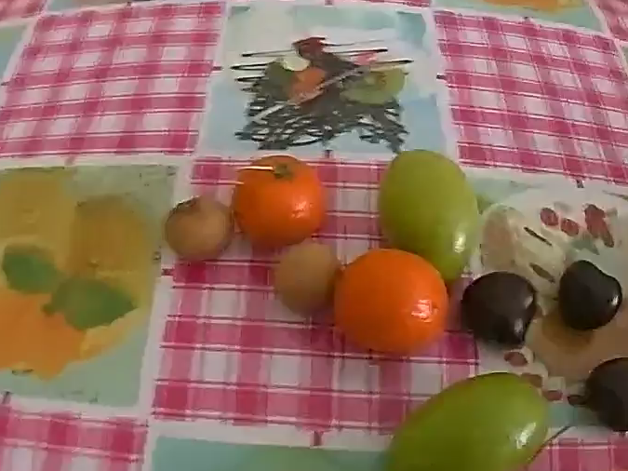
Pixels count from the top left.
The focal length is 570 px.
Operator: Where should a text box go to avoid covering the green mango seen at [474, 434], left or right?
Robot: Left
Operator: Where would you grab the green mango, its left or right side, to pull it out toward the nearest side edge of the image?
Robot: Right
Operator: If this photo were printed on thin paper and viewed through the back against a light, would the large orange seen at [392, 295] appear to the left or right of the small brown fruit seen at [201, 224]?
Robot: Left
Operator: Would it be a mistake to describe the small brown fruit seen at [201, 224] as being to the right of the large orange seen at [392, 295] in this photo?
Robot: Yes
